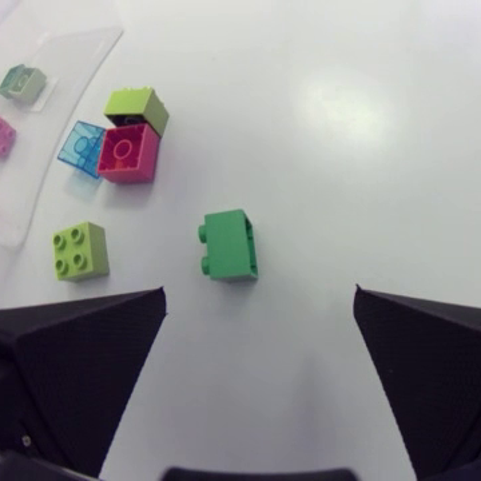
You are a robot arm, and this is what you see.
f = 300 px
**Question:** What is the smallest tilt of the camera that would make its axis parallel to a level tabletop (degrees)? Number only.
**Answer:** 76

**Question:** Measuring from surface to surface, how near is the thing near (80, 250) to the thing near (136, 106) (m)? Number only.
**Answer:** 0.065

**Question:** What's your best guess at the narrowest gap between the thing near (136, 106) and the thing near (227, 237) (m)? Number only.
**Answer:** 0.077

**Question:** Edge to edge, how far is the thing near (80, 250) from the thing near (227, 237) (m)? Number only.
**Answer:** 0.070

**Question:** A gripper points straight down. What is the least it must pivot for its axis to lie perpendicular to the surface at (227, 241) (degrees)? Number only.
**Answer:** 0

